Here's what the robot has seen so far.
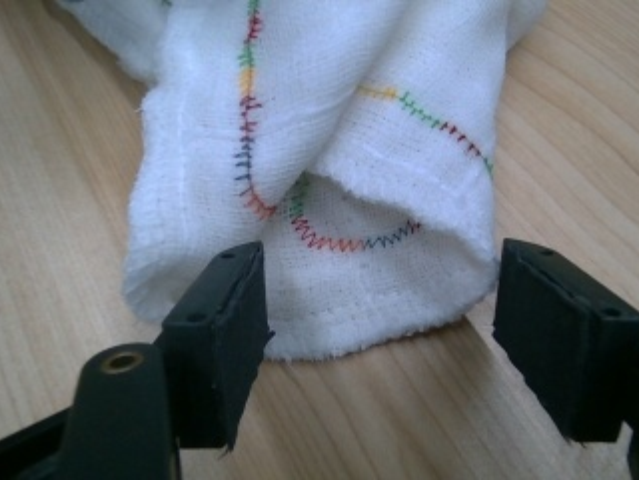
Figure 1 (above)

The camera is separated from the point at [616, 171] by 0.132 metres.
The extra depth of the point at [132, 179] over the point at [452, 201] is 0.043 metres.
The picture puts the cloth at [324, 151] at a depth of 0.092 metres.
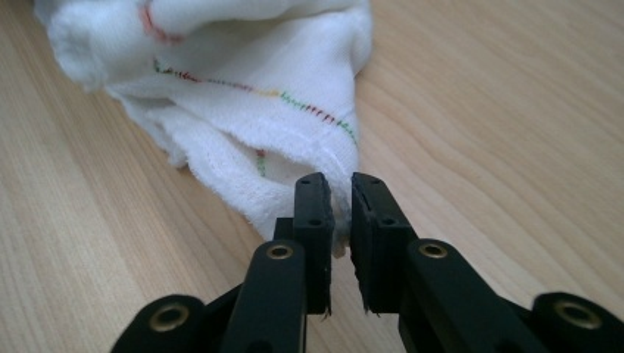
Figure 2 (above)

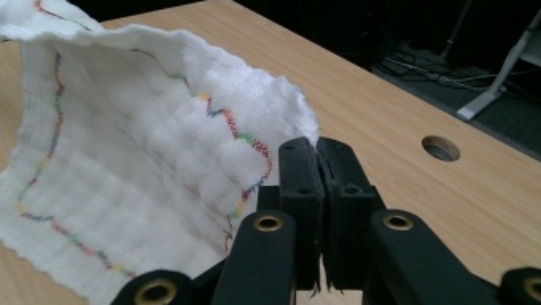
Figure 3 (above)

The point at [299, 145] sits 0.104 metres from the camera.
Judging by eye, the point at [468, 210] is 0.368 metres from the camera.
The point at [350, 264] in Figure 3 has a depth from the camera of 0.078 metres.
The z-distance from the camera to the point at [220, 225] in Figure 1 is 0.089 metres.
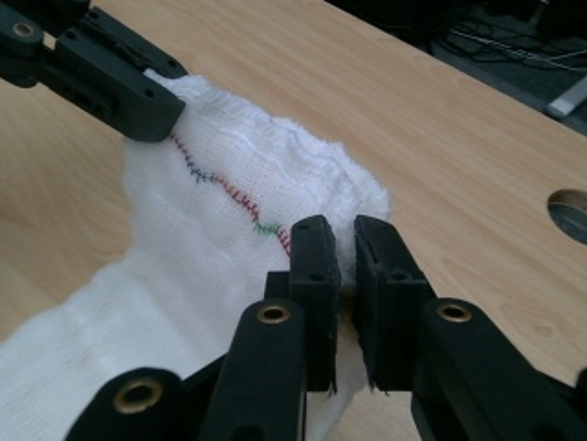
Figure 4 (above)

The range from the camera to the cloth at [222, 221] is 0.128 metres.
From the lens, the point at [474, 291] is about 0.219 metres away.
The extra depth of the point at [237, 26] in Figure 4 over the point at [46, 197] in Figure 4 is 0.135 metres.
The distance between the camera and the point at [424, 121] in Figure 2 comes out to 0.181 metres.
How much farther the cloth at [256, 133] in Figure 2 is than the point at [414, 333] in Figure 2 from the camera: 0.032 metres.
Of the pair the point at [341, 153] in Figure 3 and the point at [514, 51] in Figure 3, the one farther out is the point at [514, 51] in Figure 3.
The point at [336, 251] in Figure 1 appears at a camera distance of 0.113 metres.
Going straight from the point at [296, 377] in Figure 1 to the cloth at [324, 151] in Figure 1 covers 0.055 metres.
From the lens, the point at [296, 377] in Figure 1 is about 0.108 metres away.
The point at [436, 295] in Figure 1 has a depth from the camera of 0.107 metres.
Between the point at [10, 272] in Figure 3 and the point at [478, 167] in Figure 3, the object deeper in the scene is the point at [478, 167] in Figure 3.
